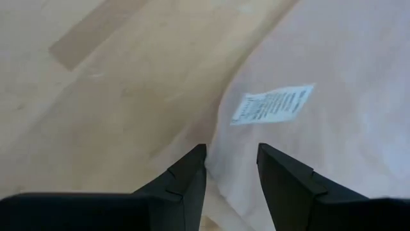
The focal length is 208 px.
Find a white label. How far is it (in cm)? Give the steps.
Location: (272, 106)
Endpoints: (269, 91), (275, 122)
Apparent span = sqrt((275 - 269)**2 + (122 - 91)**2) = 32 px
Real span ~ 2.1 cm
Depth = focal length * real span / apparent span = 208 * 2.1 / 32 = 13.7 cm
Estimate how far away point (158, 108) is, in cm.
12.0
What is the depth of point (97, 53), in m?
0.110
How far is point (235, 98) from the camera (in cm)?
13.2
